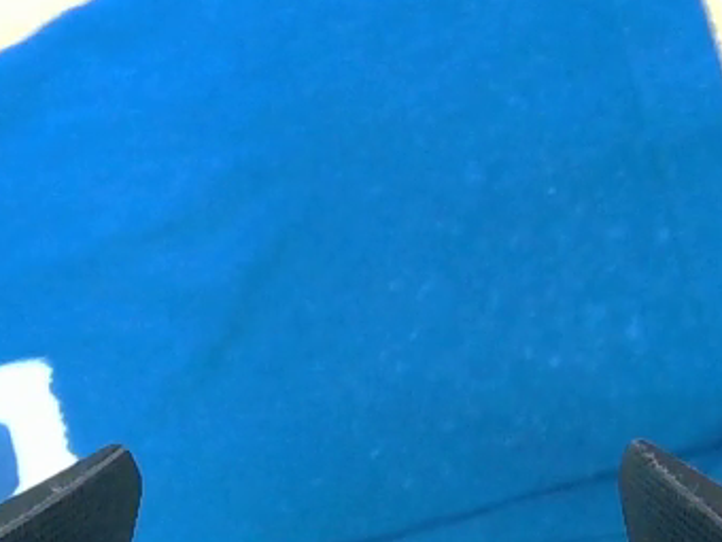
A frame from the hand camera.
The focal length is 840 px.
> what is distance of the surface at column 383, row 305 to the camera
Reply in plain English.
Measured from the camera, the surface at column 383, row 305 is 28.2 cm away.
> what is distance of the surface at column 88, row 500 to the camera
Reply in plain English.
Measured from the camera, the surface at column 88, row 500 is 12.6 cm away.
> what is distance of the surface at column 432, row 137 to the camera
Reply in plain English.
Measured from the camera, the surface at column 432, row 137 is 28.0 cm away.
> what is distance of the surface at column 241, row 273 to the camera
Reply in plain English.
Measured from the camera, the surface at column 241, row 273 is 30.3 cm away.
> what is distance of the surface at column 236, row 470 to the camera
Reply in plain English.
Measured from the camera, the surface at column 236, row 470 is 29.8 cm away.
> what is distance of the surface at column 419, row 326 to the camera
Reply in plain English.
Measured from the camera, the surface at column 419, row 326 is 27.7 cm away.
